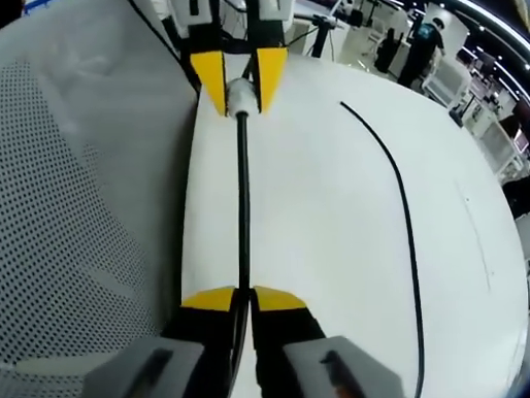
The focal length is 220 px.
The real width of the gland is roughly 19 mm.
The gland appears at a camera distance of 133 mm.
